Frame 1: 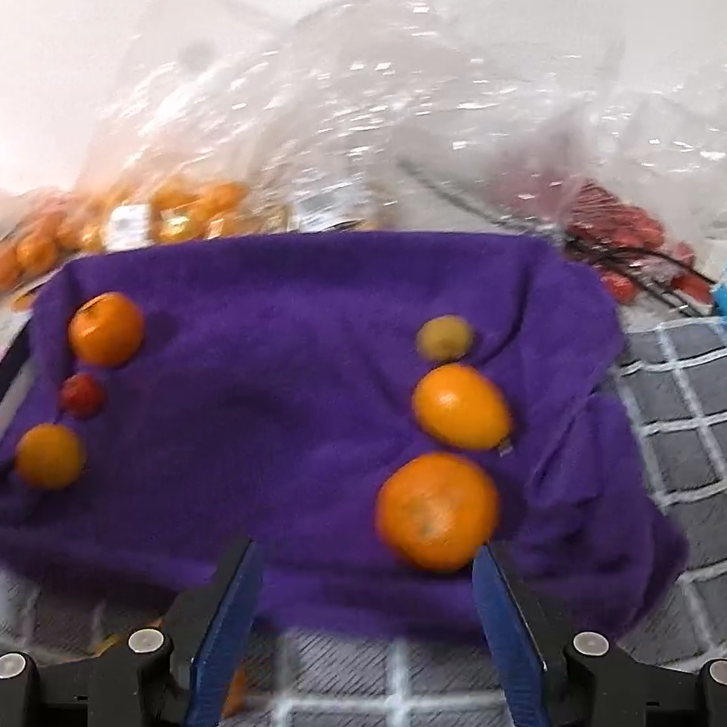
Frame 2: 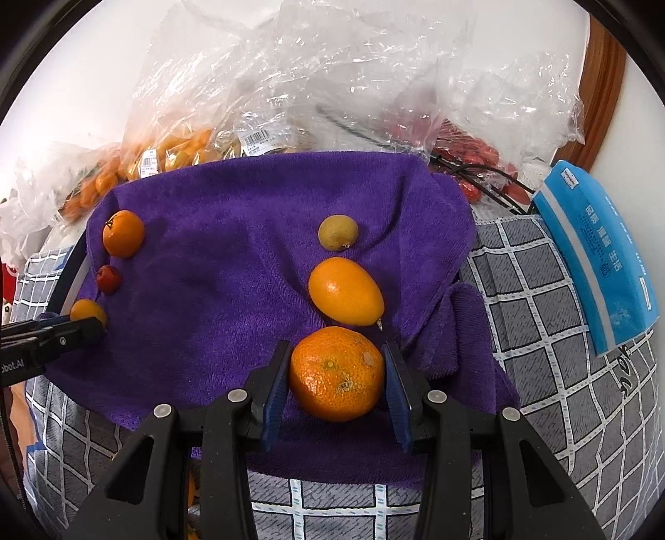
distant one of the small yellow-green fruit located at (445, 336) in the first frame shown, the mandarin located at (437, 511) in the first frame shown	the small yellow-green fruit
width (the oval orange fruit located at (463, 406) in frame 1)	4 cm
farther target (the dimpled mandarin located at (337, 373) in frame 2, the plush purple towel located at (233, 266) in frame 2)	the plush purple towel
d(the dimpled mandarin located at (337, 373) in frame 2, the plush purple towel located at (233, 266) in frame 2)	11 cm
